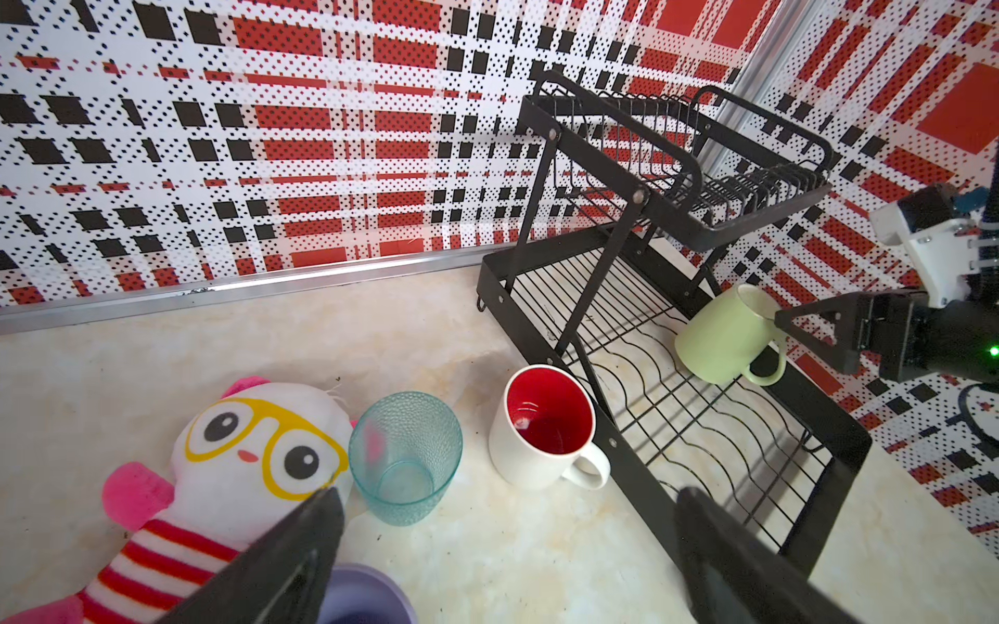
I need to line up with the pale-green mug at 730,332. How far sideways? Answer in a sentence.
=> With respect to the gripper tips, the lateral displacement of the pale-green mug at 730,332 is 26.1 cm to the right.
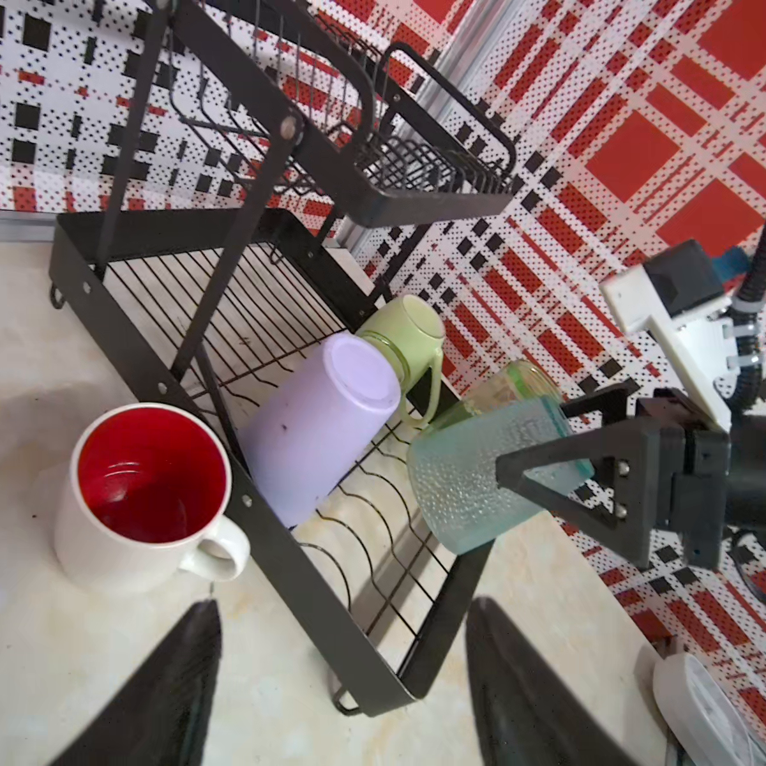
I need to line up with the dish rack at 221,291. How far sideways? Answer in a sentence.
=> With respect to the gripper tips, the lateral displacement of the dish rack at 221,291 is 6.9 cm to the left.
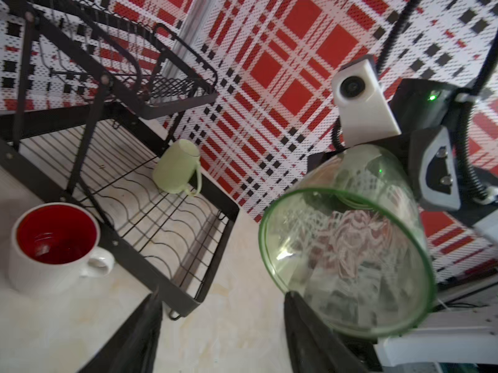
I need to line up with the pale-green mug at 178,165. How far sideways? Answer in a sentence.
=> With respect to the gripper tips, the lateral displacement of the pale-green mug at 178,165 is 9.5 cm to the left.
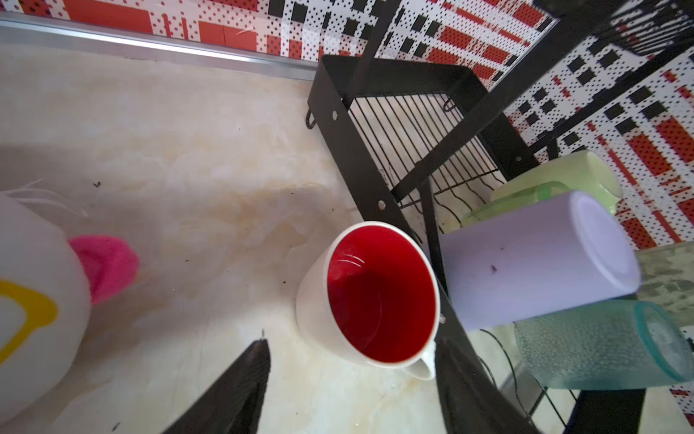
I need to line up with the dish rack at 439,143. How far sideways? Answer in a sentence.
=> With respect to the gripper tips, the lateral displacement of the dish rack at 439,143 is 5.8 cm to the right.
